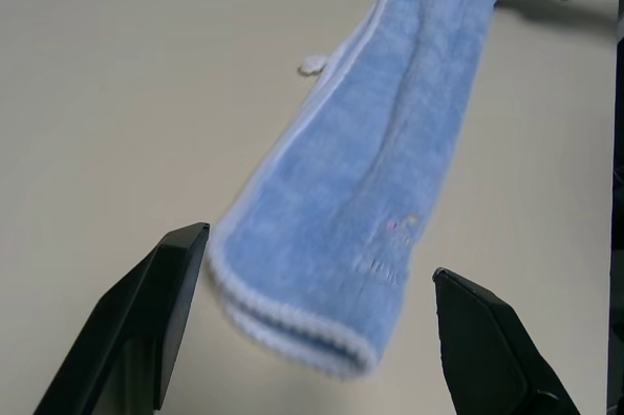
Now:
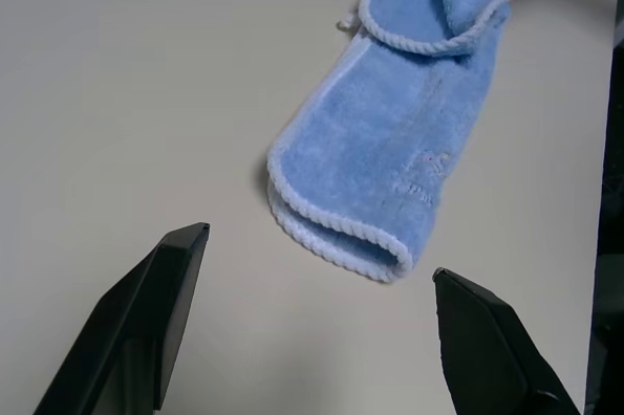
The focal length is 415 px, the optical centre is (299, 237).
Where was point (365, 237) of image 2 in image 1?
[319, 334]
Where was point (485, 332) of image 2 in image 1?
on the gripper
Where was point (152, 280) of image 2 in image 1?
on the gripper
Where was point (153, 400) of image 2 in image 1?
on the gripper
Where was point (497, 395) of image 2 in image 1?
on the gripper
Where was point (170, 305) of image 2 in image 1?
on the gripper
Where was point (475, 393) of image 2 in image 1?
on the gripper
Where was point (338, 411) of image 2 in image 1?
out of view
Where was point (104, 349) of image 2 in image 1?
on the gripper
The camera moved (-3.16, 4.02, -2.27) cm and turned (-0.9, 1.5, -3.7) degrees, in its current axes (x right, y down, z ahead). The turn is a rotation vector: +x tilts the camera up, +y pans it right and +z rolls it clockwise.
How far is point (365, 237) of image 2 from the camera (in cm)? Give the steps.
Match in image 1: (319, 334)
Lens distortion: small
Corrected for the turn = (319, 334) rotated by (0.9, -1.5, 3.7) degrees = (302, 328)
Shift in y = 328 - 237 = 91 px
Pixels from centre = 328 - 237 = 91 px
Depth = (focal length * move down - pixels from centre * move ahead) / shift = (415 * 4.02 - 91 * (-2.27)) / 91 = (1668.3 - (-206.57)) / 91 = 1874.87 / 91 = 20.6 cm
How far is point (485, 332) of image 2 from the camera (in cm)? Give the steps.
Match in image 1: it moves with the camera, so can't triangulate
Depth ~ 9.8 cm
